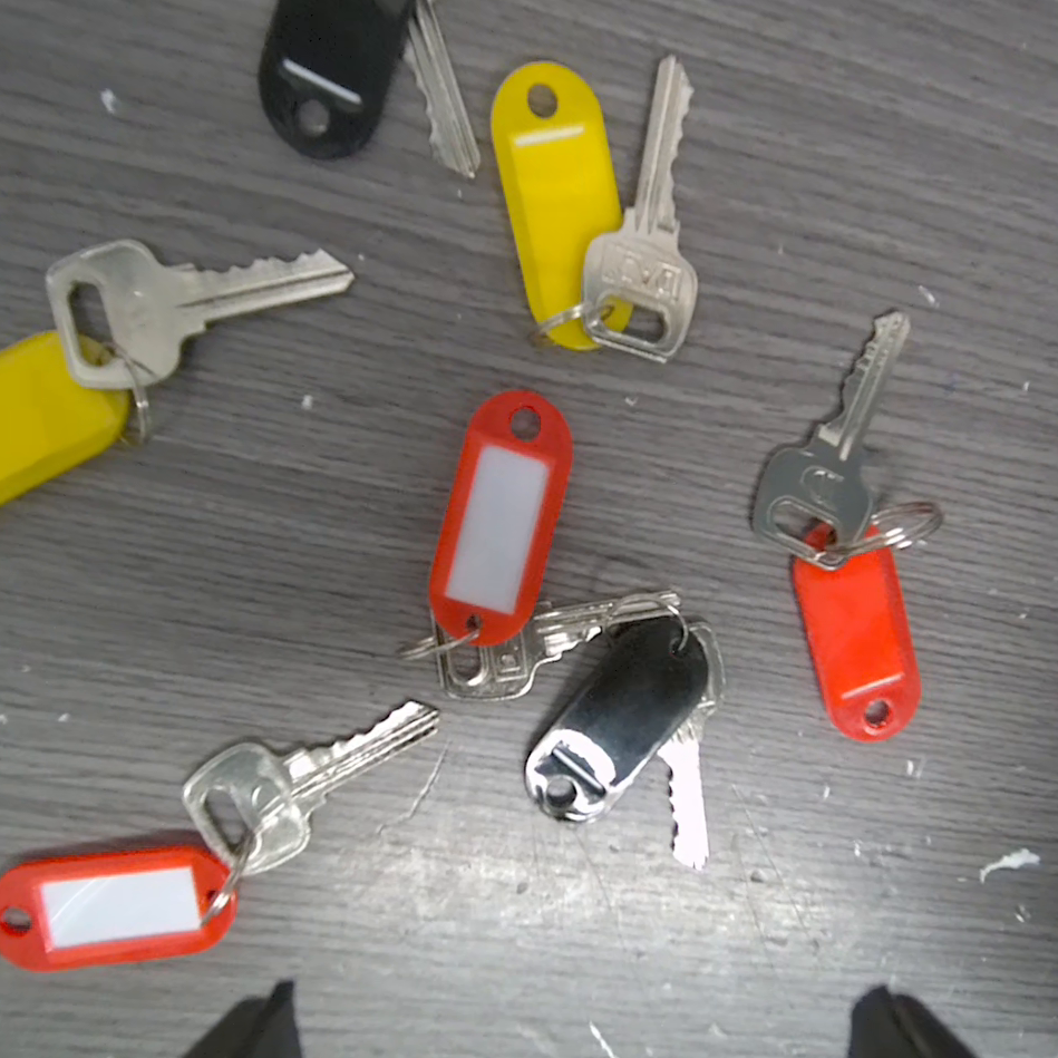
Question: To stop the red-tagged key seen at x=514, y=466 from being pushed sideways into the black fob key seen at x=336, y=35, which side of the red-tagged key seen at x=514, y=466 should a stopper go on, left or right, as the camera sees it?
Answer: left

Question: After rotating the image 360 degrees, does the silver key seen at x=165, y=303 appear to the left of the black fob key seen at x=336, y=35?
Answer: yes

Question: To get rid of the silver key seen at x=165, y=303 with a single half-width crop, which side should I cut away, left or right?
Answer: left

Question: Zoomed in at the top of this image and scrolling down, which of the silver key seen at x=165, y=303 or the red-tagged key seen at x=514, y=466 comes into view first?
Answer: the silver key

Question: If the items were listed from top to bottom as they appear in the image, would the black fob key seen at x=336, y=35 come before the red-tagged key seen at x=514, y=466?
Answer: yes

